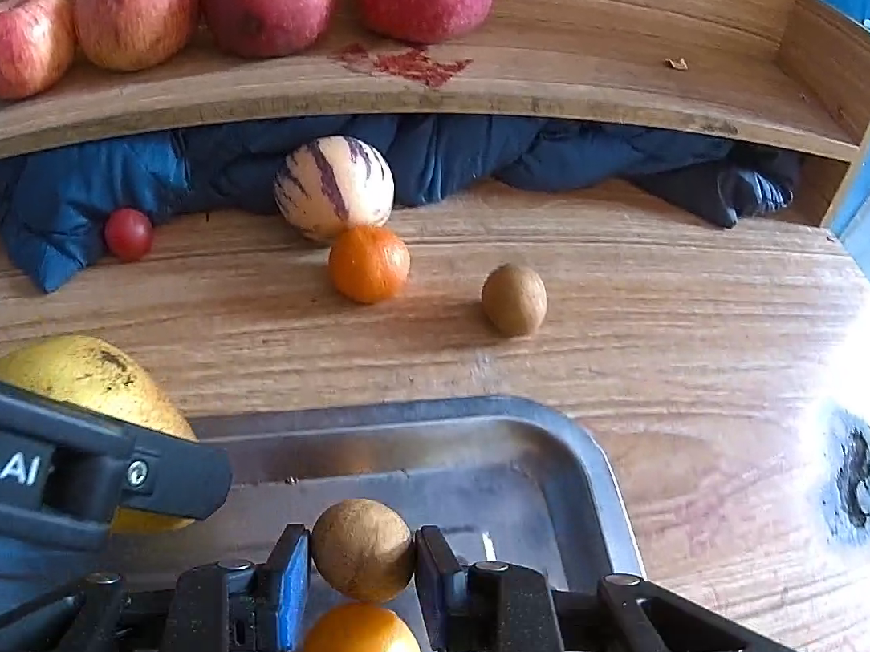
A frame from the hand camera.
Q: A scan reads the image's pixels row by row starting from the bottom. Which does it reach first, the mandarin at pixel (368,264) or the small brown round fruit at pixel (362,551)?
[A] the mandarin
[B] the small brown round fruit
A: B
Q: Scanning upward from the bottom edge of the image, which of the small brown round fruit at pixel (362,551) or the mandarin at pixel (368,264) do you hit last?
[A] the mandarin
[B] the small brown round fruit
A: A
